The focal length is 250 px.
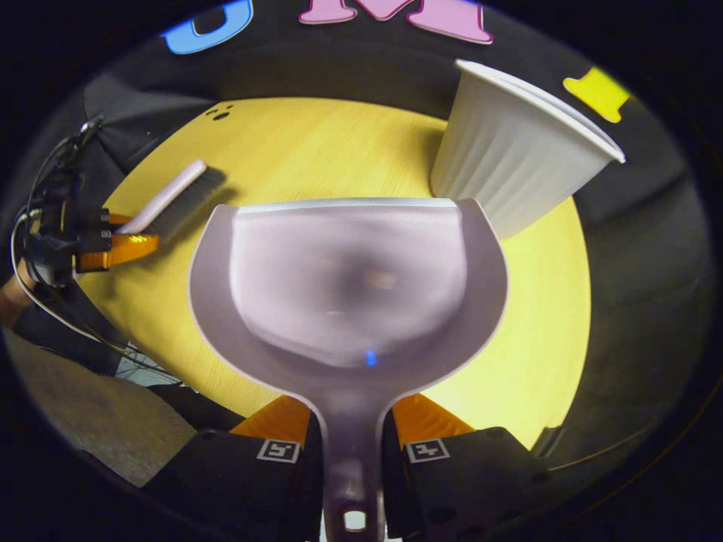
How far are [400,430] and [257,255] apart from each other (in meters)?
0.16

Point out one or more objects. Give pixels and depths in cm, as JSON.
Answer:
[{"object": "white garbage bin", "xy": [508, 165], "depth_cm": 20.4}, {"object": "matching dustpan", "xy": [350, 286], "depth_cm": 17.0}]

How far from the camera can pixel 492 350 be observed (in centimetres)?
27.8

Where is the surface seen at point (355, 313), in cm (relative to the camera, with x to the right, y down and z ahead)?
(-0.4, 3.4, 16.5)

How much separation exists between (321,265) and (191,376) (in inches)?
10.54

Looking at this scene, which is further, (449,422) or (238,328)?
(238,328)

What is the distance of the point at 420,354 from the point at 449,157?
0.911ft

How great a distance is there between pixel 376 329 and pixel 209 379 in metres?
0.25

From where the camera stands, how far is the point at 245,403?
23.2 cm

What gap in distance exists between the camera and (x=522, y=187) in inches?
8.54

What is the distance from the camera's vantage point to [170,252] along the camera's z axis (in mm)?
311

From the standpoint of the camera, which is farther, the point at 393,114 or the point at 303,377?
the point at 393,114

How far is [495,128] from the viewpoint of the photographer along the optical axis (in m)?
0.18

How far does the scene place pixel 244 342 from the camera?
0.450 feet

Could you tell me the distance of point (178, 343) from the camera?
253mm

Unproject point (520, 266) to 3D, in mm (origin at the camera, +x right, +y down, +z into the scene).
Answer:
(256, -9, 327)

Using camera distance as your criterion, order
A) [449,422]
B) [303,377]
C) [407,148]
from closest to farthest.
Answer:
[449,422], [303,377], [407,148]

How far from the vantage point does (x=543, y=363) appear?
10.31 inches
